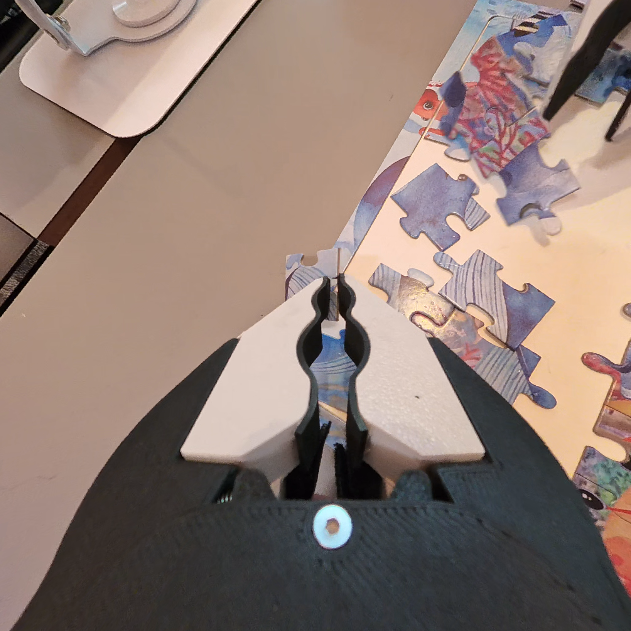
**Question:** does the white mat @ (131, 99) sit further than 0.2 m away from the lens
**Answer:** yes

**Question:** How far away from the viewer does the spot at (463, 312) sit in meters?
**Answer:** 0.160 m

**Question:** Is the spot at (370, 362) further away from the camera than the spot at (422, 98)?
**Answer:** no

